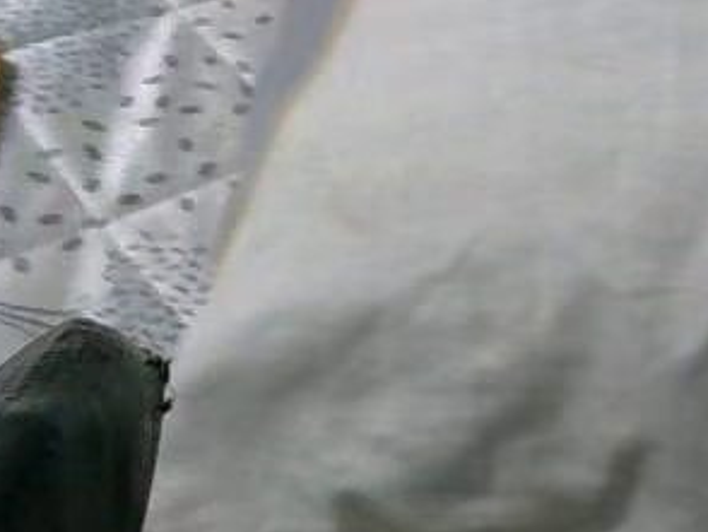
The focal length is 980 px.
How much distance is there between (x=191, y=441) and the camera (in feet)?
0.96

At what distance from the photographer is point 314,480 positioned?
0.943 feet

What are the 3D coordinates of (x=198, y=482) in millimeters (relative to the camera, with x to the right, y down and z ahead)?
(-46, 66, 295)

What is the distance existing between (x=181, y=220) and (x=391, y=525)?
0.16 metres

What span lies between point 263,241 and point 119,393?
20.2 cm

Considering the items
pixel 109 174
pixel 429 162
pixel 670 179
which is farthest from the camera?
pixel 109 174

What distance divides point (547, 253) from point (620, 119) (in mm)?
39

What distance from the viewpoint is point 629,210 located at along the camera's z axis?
0.802ft

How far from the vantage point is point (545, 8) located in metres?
0.27

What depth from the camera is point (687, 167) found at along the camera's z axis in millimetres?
242

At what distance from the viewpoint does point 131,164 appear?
40.6 cm

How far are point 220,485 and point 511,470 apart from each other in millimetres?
88

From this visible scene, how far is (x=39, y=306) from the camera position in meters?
0.35

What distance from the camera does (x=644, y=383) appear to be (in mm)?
248

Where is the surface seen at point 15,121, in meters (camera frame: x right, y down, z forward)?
(-0.136, -0.058, 0.410)

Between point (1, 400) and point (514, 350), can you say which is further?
point (514, 350)

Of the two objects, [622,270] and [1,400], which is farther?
[622,270]

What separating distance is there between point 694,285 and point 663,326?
1.3 cm

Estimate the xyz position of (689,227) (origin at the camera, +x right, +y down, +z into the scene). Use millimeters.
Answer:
(84, -9, 240)

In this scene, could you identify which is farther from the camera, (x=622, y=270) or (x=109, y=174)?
(x=109, y=174)

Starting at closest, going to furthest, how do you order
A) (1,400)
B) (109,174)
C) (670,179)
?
(1,400) → (670,179) → (109,174)

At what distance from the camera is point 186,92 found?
17.29 inches

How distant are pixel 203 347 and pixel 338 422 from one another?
4.7cm
